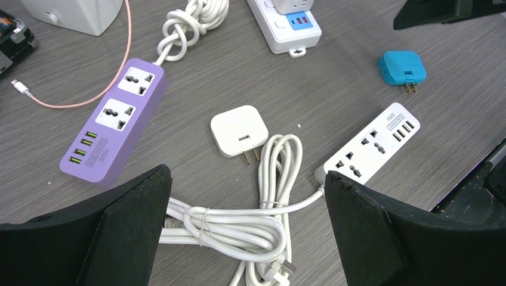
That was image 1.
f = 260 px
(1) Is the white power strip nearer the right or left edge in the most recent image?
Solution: right
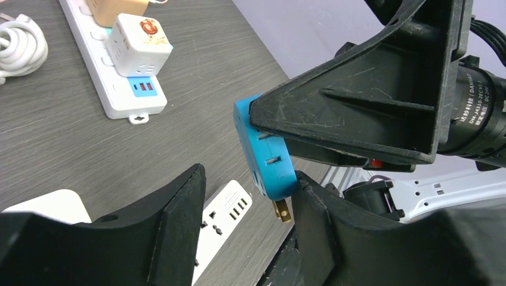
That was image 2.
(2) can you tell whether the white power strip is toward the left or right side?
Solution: left
